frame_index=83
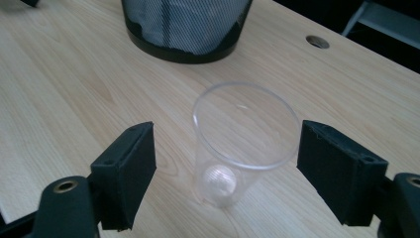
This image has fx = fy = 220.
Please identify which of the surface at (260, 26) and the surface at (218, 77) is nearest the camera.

the surface at (218, 77)

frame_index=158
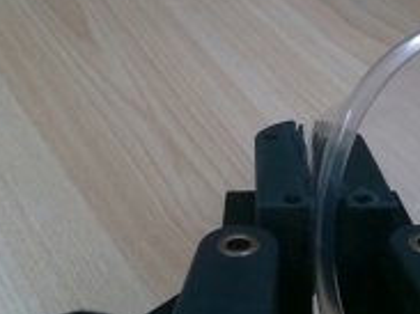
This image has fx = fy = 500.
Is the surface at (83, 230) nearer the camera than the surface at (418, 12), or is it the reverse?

the surface at (83, 230)

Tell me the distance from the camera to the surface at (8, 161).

18.7 centimeters

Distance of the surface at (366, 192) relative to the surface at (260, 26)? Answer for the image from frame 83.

41.1 centimeters

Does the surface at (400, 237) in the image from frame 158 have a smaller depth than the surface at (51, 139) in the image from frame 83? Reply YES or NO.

YES

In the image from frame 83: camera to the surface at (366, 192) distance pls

6.8 centimeters

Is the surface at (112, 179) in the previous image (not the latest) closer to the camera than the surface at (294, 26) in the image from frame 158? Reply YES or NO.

YES

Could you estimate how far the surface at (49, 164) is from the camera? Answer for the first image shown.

18.8 centimeters

